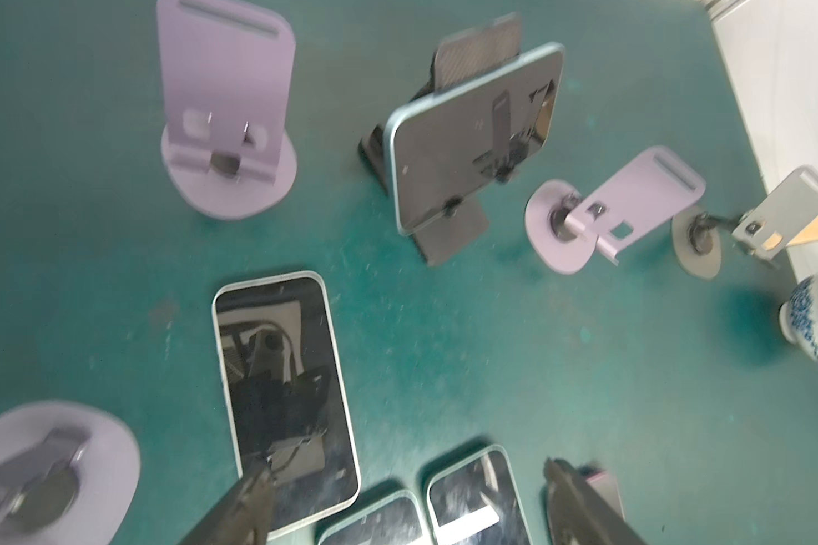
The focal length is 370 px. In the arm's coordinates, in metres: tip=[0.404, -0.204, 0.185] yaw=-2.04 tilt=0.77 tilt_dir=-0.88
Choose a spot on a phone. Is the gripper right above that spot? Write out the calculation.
Phone: pixel (282, 379)
Going straight down, the gripper lands at: (312, 413)
Offset right in the picture ≈ -0.021 m
Offset up in the picture ≈ 0.021 m
Picture right, in the arm's axes = (cos(yaw), sin(yaw)) = (cos(-2.04), sin(-2.04)) = (-0.452, -0.892)
Picture up, in the arm's axes = (-sin(yaw), cos(yaw)) = (0.892, -0.452)
Move = offset right * picture right + offset up * picture up = -0.021 * (-0.452, -0.892) + 0.021 * (0.892, -0.452) = (0.028, 0.009) m
Target = tip + move = (0.404, -0.204) + (0.028, 0.009) = (0.432, -0.195) m
Distance to move = sqrt(0.028^2 + 0.009^2) = 0.029 m
Lined up (within 0.02 m)? 0.029 >= 0.02, so no
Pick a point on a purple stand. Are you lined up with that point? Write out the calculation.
Purple stand: pixel (227, 44)
Going straight down, the gripper lands at: (312, 413)
Offset right in the picture ≈ -0.061 m
Offset up in the picture ≈ 0.166 m
Picture right, in the arm's axes = (cos(yaw), sin(yaw)) = (cos(-2.04), sin(-2.04)) = (-0.452, -0.892)
Picture up, in the arm's axes = (-sin(yaw), cos(yaw)) = (0.892, -0.452)
Move = offset right * picture right + offset up * picture up = -0.061 * (-0.452, -0.892) + 0.166 * (0.892, -0.452) = (0.176, -0.021) m
Target = tip + move = (0.404, -0.204) + (0.176, -0.021) = (0.580, -0.225) m
Distance to move = sqrt(0.176^2 + (-0.021)^2) = 0.177 m
Lined up (within 0.02 m)? 0.177 >= 0.02, so no
